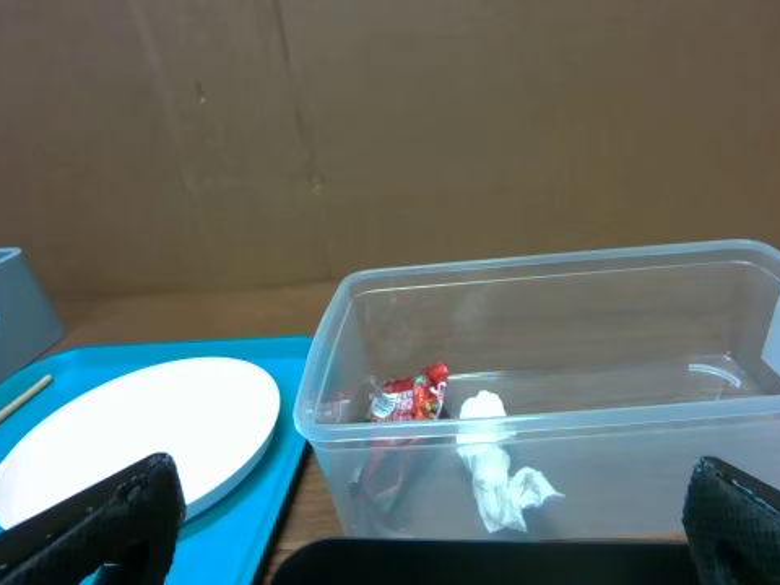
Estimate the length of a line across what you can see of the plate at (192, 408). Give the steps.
True size ≈ 17.9 cm
Edges: (13, 448), (270, 434)
Apparent size = √((270 - 13)² + (448 - 434)²) = 257 px
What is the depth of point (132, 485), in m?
0.081
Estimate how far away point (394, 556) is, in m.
0.257
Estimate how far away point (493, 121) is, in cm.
56.4
